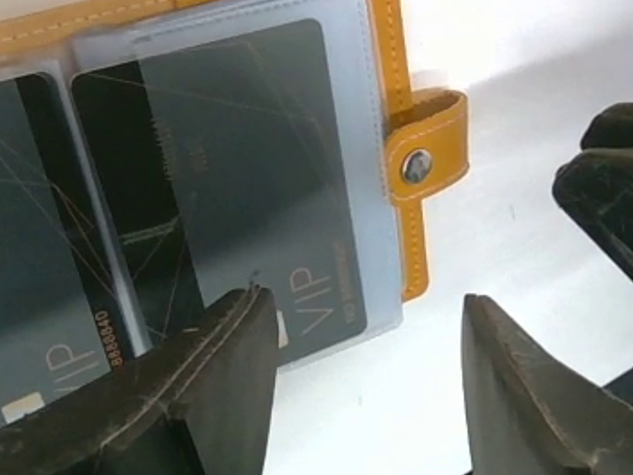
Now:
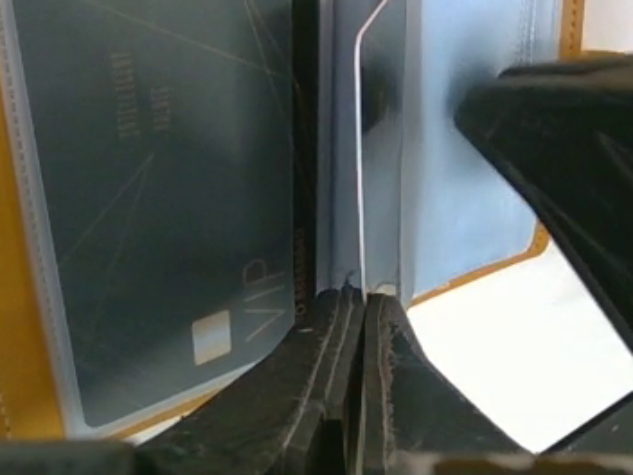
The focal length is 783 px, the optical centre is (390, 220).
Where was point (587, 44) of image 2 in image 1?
[419, 84]
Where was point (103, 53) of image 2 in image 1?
out of view
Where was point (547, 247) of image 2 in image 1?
[436, 288]
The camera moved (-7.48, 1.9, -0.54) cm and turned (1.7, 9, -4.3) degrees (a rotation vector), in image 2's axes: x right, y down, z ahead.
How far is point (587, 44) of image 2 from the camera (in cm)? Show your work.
Match in image 1: (419, 84)
Lens distortion: small
Without the rotation = (419, 84) rotated by (-1.7, -9, 4.3) degrees = (305, 105)
Disparity in x = 305 − 587 = -282 px
Pixels from centre = 305 − 390 = -85 px
Depth = (focal length × move right − pixels from centre × move ahead) / disparity = (783 × (-7.48) − (-85) × (-0.54)) / (-282) = (-5856.84 − 45.9) / (-282) = -5902.74 / (-282) = 20.9 cm
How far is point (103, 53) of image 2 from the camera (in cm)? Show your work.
Match in image 1: out of view, so can't triangulate
Depth ≈ 12.8 cm
